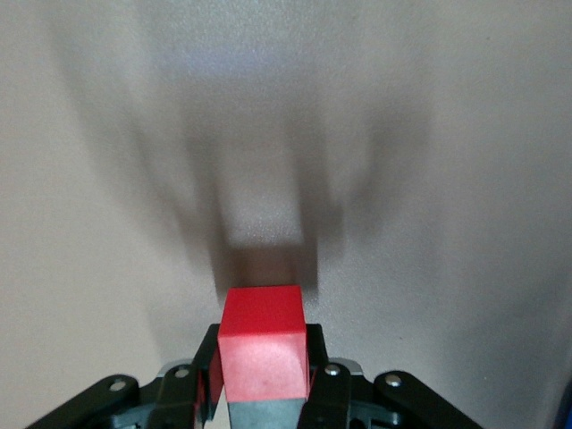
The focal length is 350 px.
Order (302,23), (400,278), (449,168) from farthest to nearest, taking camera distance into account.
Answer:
(400,278)
(449,168)
(302,23)

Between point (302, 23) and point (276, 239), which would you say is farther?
point (276, 239)

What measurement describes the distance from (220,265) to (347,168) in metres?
0.07

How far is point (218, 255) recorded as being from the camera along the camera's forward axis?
16.3 centimetres

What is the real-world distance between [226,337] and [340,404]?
0.180 ft

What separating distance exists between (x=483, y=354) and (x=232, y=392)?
0.465 ft

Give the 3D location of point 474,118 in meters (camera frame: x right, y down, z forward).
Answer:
(0.077, -0.041, 0.143)

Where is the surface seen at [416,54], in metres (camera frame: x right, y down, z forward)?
(0.050, -0.063, 0.133)

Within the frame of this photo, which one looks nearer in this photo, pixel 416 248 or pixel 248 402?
pixel 248 402

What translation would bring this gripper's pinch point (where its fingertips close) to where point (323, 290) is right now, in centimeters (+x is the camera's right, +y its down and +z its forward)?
(2.8, -2.2, 0.9)

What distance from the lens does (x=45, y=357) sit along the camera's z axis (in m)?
0.18

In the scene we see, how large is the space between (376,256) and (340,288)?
2.4cm

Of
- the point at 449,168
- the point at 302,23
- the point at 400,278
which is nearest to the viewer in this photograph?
the point at 302,23

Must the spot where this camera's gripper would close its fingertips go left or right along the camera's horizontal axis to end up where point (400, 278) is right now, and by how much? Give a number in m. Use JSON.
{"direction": "right", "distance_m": 0.067}

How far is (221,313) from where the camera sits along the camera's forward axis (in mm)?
176

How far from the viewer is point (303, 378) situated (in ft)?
0.45

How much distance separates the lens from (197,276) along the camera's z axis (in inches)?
6.60

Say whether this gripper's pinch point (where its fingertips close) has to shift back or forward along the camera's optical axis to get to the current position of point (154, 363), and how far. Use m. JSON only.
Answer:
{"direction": "forward", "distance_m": 0.023}

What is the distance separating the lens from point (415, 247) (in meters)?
0.17

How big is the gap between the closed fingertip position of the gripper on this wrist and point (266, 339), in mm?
34

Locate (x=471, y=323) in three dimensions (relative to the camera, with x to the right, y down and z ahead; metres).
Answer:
(0.098, 0.058, 0.183)

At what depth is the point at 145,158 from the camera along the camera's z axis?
0.14m

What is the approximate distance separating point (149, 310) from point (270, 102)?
0.388 feet

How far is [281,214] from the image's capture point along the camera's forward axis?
0.514 ft

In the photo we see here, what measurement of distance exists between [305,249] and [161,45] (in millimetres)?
104

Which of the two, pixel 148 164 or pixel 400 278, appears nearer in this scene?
pixel 148 164

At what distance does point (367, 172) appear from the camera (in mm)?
150
